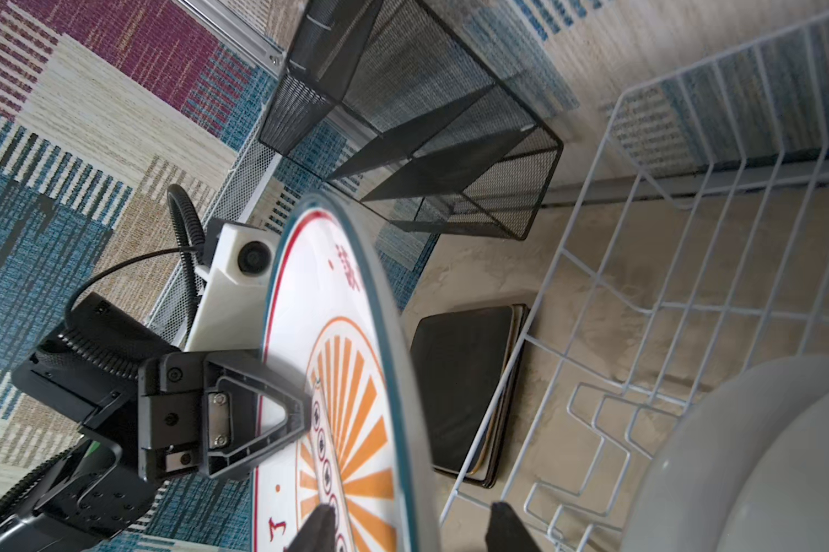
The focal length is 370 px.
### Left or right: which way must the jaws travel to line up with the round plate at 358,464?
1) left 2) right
1) left

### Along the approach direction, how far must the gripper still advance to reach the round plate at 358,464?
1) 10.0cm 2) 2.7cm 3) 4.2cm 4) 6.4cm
2) 2.7cm

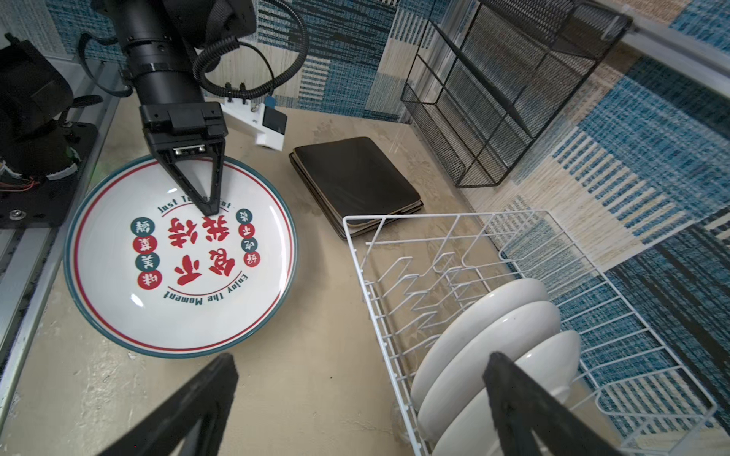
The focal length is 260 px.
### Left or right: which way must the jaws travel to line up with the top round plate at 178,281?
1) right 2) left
2) left

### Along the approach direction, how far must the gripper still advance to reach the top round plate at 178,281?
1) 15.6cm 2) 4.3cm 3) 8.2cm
1) 15.6cm

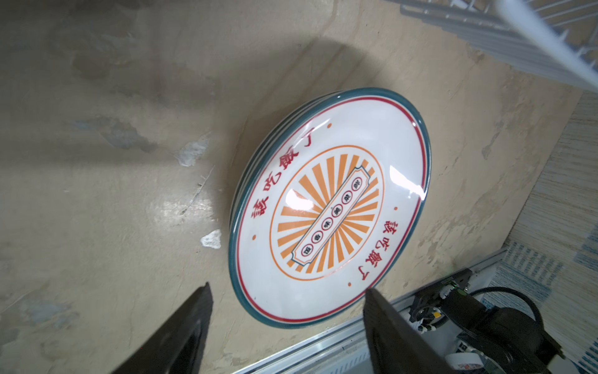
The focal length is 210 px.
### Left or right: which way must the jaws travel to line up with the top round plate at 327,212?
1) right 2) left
1) right

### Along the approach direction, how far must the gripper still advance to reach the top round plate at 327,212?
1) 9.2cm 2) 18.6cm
1) 9.2cm

